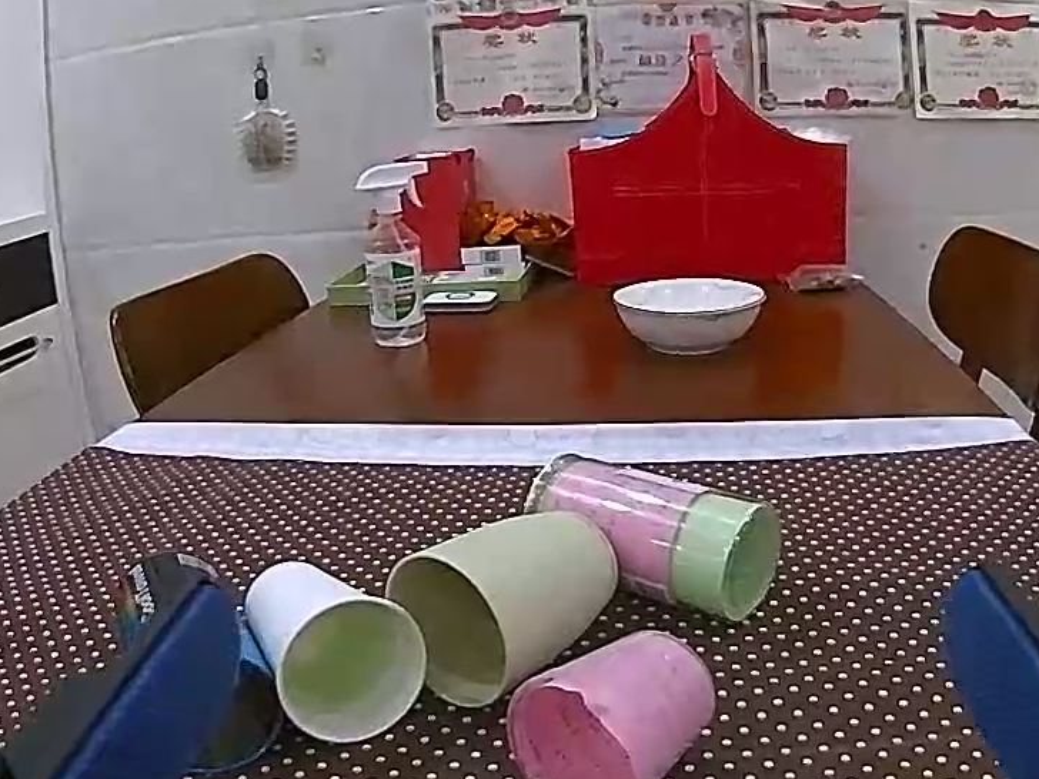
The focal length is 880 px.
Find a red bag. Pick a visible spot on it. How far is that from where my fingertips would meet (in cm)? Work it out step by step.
Where the fingertips would meet: pixel (597, 574), depth ≈ 12.9 cm
Red bag: pixel (708, 199), depth ≈ 128.5 cm
Ahead = object depth - fingertip depth = 128.5 - 12.9 = 115.6 cm
Right of the fingertips ≈ 17.4 cm
Down from the fingertips ≈ -23.3 cm
Straight-line distance = √(ahead² + right² + down²) = √(115.6² + 17.4² + (-23.3)²) = 119.2 cm
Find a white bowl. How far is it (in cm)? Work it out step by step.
Location: (690, 316)
Edges: (619, 319), (760, 314)
Size in pixels = √((760 - 619)² + (319 - 314)²) = 141 px
Actual size ≈ 15.5 cm
Depth = focal length × actual size / size in pixels = 880 × 15.5 / 141 = 96.7 cm
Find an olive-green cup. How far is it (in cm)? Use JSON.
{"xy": [501, 608], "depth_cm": 37.5}
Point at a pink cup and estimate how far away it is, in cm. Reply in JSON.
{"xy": [611, 729], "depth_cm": 30.9}
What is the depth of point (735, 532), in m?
0.44
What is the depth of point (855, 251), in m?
1.49
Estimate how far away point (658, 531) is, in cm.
45.7
